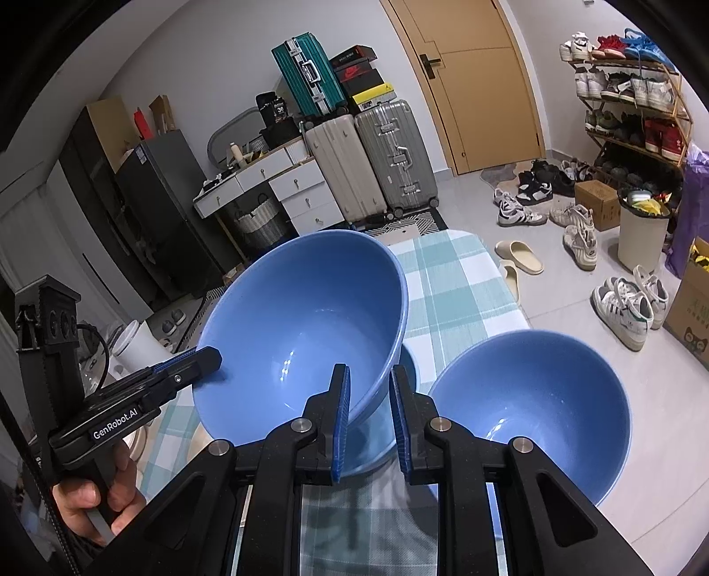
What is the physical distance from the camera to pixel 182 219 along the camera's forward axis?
1.818 meters

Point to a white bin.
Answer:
[643, 230]

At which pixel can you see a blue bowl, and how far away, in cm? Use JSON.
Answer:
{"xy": [310, 310], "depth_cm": 24.1}

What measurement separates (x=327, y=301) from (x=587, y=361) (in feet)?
0.808

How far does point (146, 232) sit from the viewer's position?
1.886 meters

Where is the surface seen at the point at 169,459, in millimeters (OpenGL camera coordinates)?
(-400, -316, -370)

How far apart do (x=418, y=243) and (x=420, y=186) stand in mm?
1391

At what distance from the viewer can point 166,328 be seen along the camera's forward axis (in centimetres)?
208.4

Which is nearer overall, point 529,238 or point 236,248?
point 529,238

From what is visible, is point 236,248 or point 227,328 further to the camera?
point 236,248

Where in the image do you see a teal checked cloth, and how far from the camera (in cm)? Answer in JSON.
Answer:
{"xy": [448, 283], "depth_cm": 46.3}

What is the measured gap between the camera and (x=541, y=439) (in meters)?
0.205

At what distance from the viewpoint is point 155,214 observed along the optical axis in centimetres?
176.3

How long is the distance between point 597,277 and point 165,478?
1.573 meters

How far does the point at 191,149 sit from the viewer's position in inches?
74.43

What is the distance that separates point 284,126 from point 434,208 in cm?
123.6

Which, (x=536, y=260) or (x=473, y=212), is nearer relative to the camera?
(x=536, y=260)

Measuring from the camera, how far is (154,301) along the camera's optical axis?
257.5 cm

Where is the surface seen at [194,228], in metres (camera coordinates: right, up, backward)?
(-1.469, 0.649, -1.914)

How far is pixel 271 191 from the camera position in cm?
199.3
